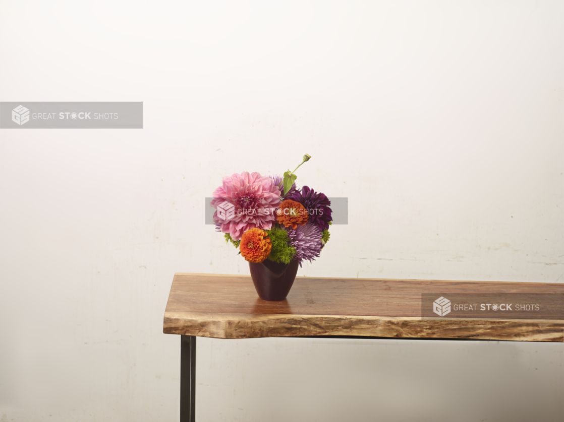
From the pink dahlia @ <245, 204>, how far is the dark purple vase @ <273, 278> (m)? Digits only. 0.18
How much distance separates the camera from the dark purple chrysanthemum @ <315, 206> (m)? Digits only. 1.32
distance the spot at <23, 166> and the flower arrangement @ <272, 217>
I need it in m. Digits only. 0.98
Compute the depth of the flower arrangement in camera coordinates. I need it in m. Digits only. 1.29
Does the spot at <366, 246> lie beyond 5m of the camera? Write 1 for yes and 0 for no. 0
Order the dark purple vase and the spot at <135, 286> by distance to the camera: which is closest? dark purple vase
